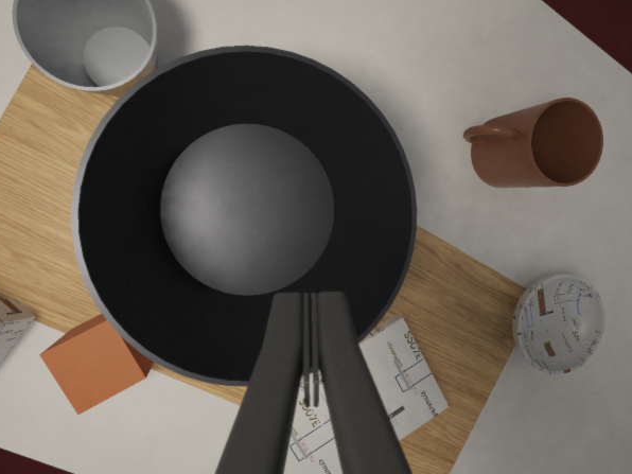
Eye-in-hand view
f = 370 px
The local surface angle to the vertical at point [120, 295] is 1 degree.
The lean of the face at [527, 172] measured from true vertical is 0 degrees.
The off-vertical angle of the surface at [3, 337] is 17 degrees.
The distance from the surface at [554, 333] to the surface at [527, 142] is 26.9 cm.
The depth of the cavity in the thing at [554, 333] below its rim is 2.6 cm.
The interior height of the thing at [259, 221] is 15.3 cm.
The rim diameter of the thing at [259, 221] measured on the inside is 21.5 cm.
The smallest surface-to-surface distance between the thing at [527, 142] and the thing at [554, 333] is 11.1 cm.
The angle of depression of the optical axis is 76 degrees.
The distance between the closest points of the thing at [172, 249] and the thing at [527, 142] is 13.1 cm.
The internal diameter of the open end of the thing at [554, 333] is 11.3 cm.
